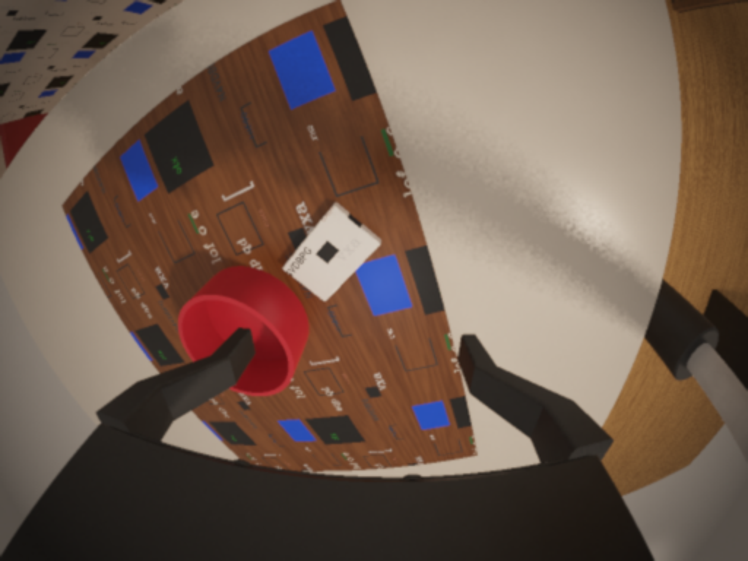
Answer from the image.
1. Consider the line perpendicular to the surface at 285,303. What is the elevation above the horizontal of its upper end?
0°.
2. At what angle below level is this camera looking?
61°.
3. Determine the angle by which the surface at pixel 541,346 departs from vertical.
90°.
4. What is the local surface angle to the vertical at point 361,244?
90°.
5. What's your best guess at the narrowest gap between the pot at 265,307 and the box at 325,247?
0.017 m.
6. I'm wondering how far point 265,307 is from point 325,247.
0.063 m.
